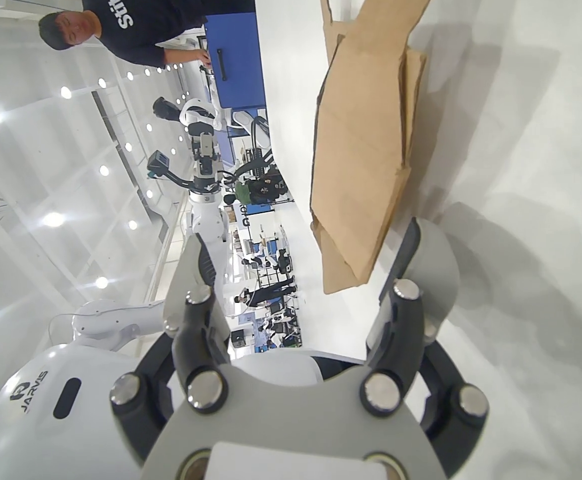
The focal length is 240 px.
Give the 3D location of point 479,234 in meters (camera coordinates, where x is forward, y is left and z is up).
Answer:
(0.102, -0.080, 0.002)

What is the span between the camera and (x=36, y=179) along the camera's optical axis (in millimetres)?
3585

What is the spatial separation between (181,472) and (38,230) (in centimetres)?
534.3

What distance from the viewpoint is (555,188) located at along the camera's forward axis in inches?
2.79

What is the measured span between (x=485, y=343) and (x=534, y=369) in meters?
0.02

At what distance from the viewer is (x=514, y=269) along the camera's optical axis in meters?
0.09

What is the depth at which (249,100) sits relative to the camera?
121.0 cm

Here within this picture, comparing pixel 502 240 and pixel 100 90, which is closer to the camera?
pixel 502 240

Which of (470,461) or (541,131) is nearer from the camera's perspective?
(541,131)

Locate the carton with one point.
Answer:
(364,140)

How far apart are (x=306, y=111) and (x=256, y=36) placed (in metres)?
1.08

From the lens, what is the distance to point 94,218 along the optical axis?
457.4 centimetres

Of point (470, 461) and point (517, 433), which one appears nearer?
point (517, 433)

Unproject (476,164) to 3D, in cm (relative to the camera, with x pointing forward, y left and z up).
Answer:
(9.7, -7.6, 3.1)

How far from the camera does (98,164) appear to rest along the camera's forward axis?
4.74 m

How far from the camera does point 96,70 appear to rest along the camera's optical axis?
4531 millimetres

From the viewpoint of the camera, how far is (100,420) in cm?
37.7

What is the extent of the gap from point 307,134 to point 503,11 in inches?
9.93
